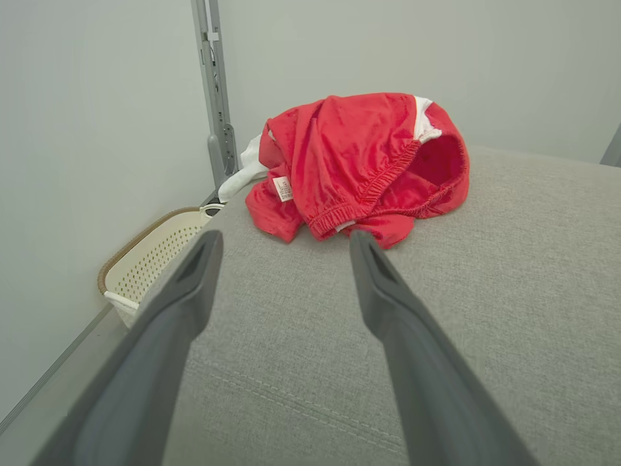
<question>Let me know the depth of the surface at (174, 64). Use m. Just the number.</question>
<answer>0.667</answer>
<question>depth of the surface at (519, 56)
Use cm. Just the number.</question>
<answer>69.4</answer>
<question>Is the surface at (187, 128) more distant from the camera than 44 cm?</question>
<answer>Yes</answer>
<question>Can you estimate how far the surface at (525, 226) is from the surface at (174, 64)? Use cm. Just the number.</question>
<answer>71.6</answer>
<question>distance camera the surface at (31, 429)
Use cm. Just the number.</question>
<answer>46.1</answer>
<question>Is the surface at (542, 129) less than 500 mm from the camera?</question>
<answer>No</answer>
